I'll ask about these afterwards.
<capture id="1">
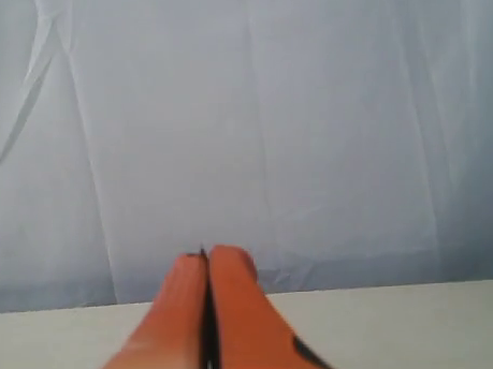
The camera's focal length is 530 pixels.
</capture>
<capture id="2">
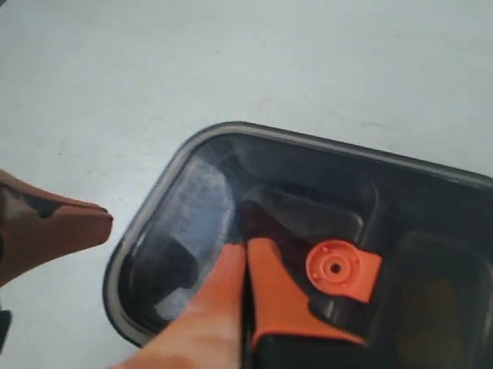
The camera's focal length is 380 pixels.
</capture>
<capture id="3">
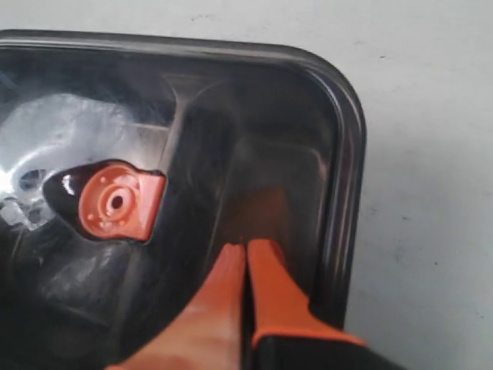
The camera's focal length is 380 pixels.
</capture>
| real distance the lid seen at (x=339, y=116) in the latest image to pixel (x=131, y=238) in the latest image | 93 millimetres |
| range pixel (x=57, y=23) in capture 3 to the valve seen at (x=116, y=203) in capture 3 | 225 millimetres |
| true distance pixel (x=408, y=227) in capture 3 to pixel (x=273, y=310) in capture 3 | 135 millimetres |
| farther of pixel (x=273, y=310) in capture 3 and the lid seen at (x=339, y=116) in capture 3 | The lid seen at (x=339, y=116) in capture 3 |
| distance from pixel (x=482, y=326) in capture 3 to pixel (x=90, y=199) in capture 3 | 179 millimetres |
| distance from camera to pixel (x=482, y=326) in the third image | 170 millimetres |
